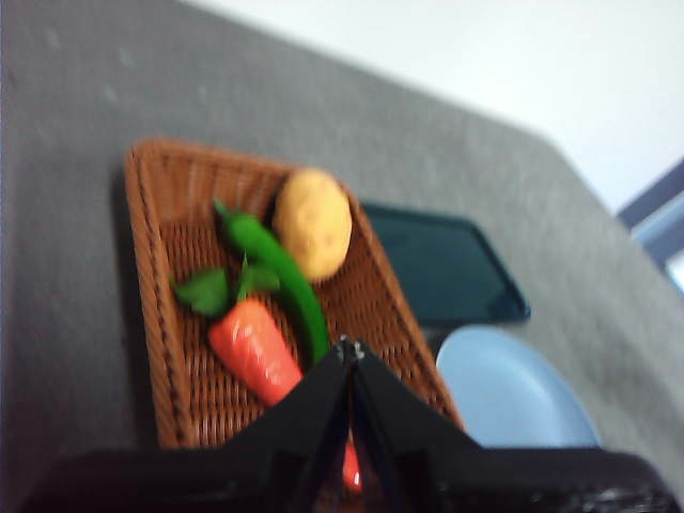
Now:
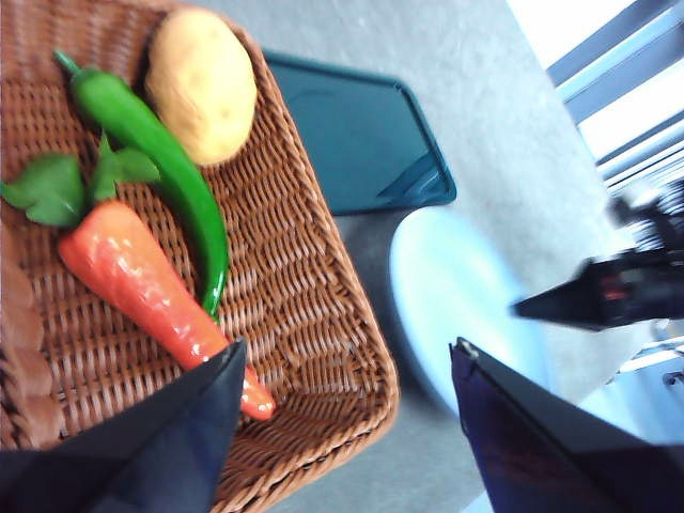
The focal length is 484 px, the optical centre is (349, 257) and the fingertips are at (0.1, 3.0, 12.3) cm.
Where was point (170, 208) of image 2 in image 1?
[285, 312]
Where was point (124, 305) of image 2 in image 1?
[251, 378]
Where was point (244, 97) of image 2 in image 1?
[343, 230]
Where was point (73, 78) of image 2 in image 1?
[223, 218]
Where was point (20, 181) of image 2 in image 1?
[187, 283]
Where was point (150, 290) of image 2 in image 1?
[272, 367]
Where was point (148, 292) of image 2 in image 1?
[270, 369]
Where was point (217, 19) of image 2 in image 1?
[326, 177]
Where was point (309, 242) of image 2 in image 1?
[395, 340]
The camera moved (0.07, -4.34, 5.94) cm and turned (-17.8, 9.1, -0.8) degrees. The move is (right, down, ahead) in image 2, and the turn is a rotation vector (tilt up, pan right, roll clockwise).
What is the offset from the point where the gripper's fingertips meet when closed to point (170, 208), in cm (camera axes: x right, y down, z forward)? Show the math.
Match in image 1: (285, 312)
Lens distortion: small
With the camera's turn undone = (285, 312) rotated by (17.8, -9.1, 0.8) degrees = (203, 158)
Shift in y = 158 - 208 = -50 px
Pixels from centre = 158 - 257 = -99 px
Depth = (focal length * move down - pixels from centre * move ahead) / shift = (484 * (-4.34) - (-99) * 5.94) / (-50) = (-2100.56 - (-588.06)) / (-50) = -1512.5 / (-50) = 30.2 cm
Right of the camera = (x - centre x) * depth / focal length = (170 - 349) * 30.2 / 484 = -11.2 cm
Down from the camera = (y - centre y) * depth / focal length = (208 - 257) * 30.2 / 484 = -3.1 cm
Offset = (right, down, depth) - fingertips = (-11.2, -3.1, 30.2) - (0.1, 3.0, 12.3) = (-11.3, -6.1, 17.9) cm
Would the fingertips close on that exact spot? no
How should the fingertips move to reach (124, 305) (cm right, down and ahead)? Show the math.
Match in image 1: (251, 378)
Lens distortion: small
With the camera's turn undone = (251, 378) rotated by (17.8, -9.1, 0.8) degrees = (170, 225)
Shift in y = 225 - 305 = -80 px
Pixels from centre = 225 - 257 = -32 px
Depth = (focal length * move down - pixels from centre * move ahead) / shift = (484 * (-4.34) - (-32) * 5.94) / (-80) = (-2100.56 - (-190.08)) / (-80) = -1910.48 / (-80) = 23.9 cm
Right of the camera = (x - centre x) * depth / focal length = (124 - 349) * 23.9 / 484 = -11.1 cm
Down from the camera = (y - centre y) * depth / focal length = (305 - 257) * 23.9 / 484 = 2.4 cm
Offset = (right, down, depth) - fingertips = (-11.1, 2.4, 23.9) - (0.1, 3.0, 12.3) = (-11.2, -0.6, 11.6) cm
Would the fingertips close on that exact spot? no
